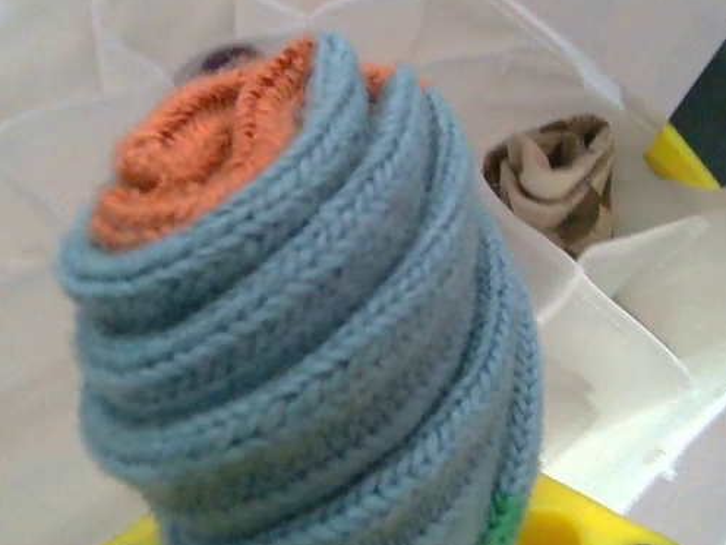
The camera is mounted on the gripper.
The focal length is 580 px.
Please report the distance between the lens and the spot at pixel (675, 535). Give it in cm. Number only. 27.0
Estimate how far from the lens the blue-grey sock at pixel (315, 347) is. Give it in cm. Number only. 5.0
